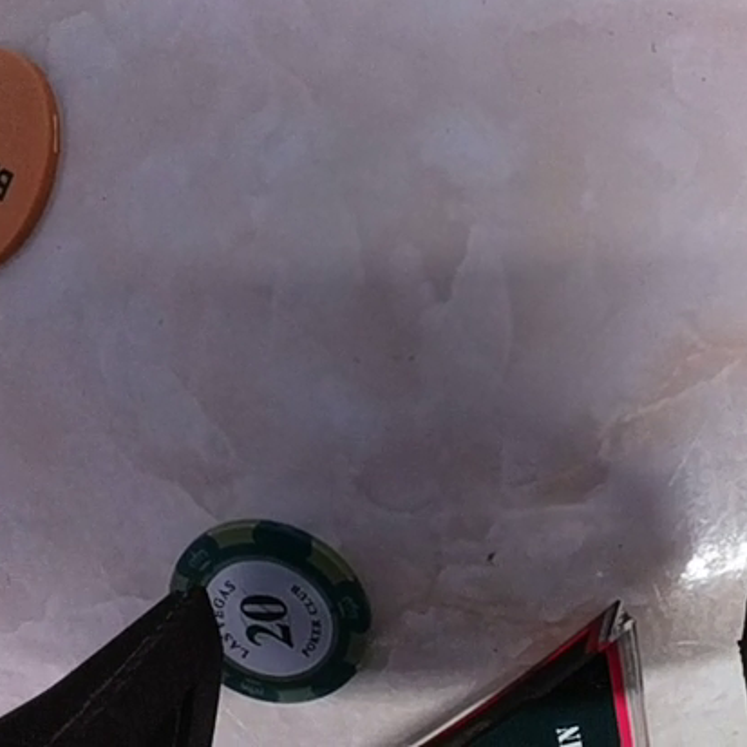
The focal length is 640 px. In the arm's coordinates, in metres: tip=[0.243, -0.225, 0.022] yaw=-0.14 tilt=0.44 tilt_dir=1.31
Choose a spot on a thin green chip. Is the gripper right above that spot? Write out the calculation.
Thin green chip: pixel (293, 612)
Where the gripper would land: (472, 587)
Gap right in the image: about -0.034 m
Gap up in the image: about -0.004 m
Image right, in the arm's axes = (cos(yaw), sin(yaw)) = (cos(-0.14), sin(-0.14)) = (0.990, -0.140)
Image up, in the arm's axes = (-sin(yaw), cos(yaw)) = (0.140, 0.990)
Move = gap right * image right + gap up * image up = -0.034 * (0.990, -0.140) + (-0.004) * (0.140, 0.990) = (-0.034, 0.001) m
New position = tip + move = (0.243, -0.225) + (-0.034, 0.001) = (0.209, -0.224) m
Distance to move = sqrt((-0.034)^2 + 0.001^2) = 0.034 m
Lined up (within 0.02 m)? 0.034 >= 0.02, so no
